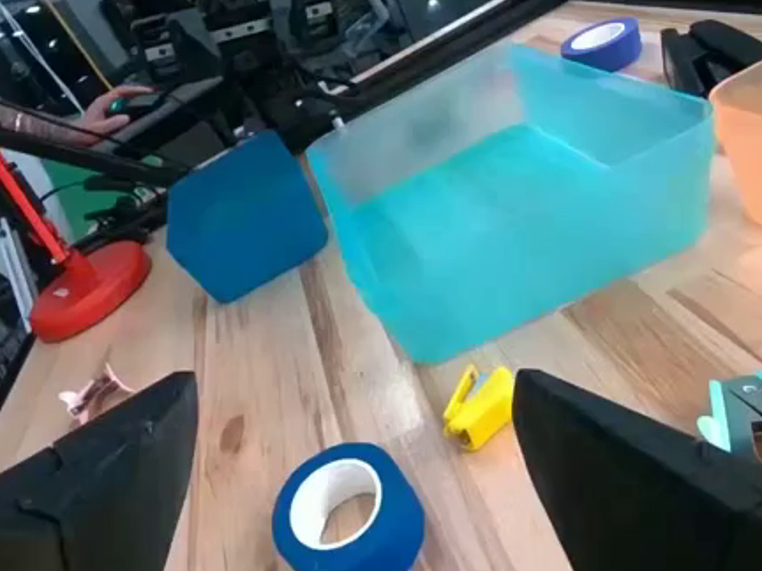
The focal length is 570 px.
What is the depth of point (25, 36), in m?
3.182
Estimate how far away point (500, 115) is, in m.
0.505
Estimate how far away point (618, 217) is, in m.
0.284
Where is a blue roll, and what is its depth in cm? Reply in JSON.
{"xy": [353, 568], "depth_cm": 22.5}
